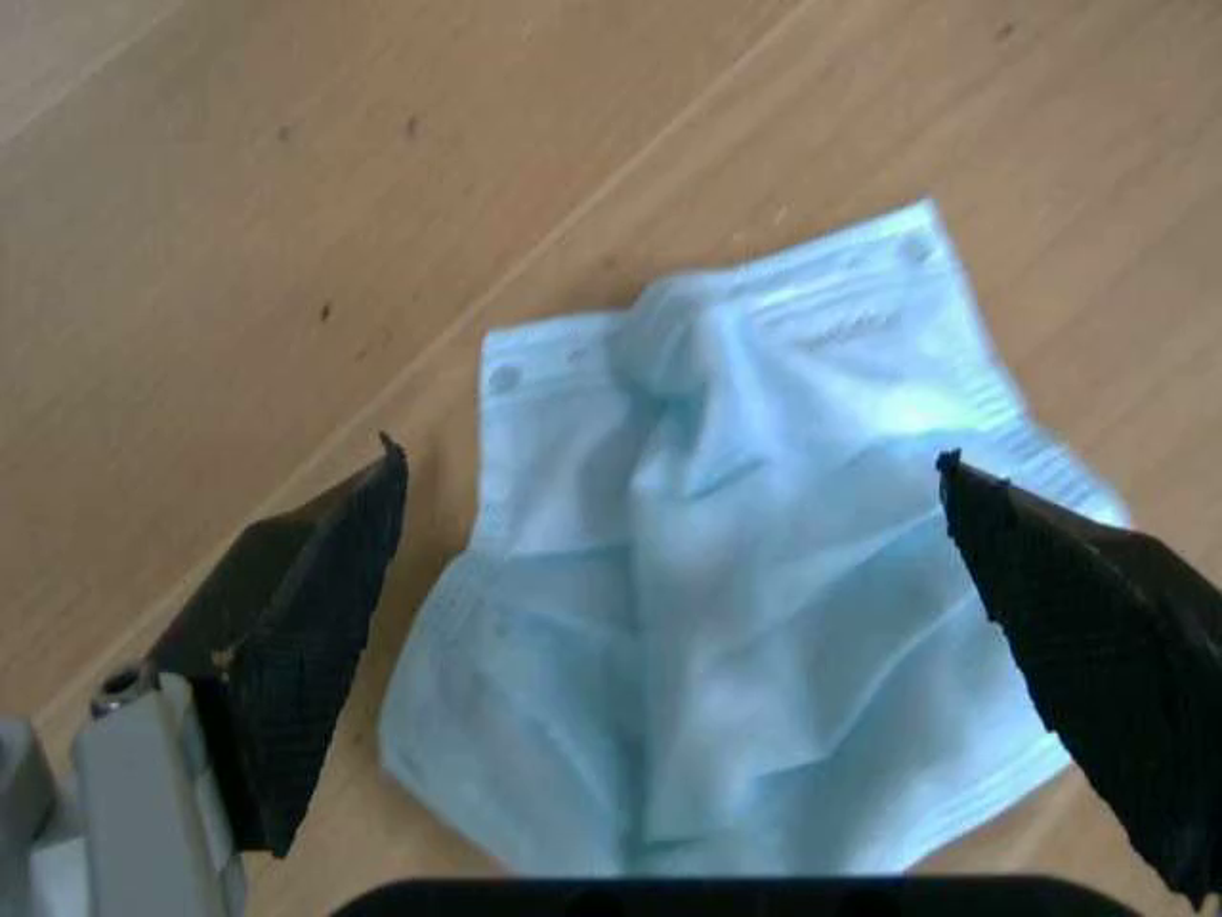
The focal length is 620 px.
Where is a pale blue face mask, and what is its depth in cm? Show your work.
Position in the image: (747, 593)
Edge pixels: (388, 690), (1100, 481)
Size in the image = √((1100 − 388)² + (690 − 481)²) = 742 px
Actual size ≈ 15.6 cm
Distance from the camera = focal length × actual size ÷ size in the image = 620 × 15.6 ÷ 742 = 13.0 cm
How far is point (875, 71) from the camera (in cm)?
16.4
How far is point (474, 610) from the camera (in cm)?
13.2
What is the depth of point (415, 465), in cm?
14.8
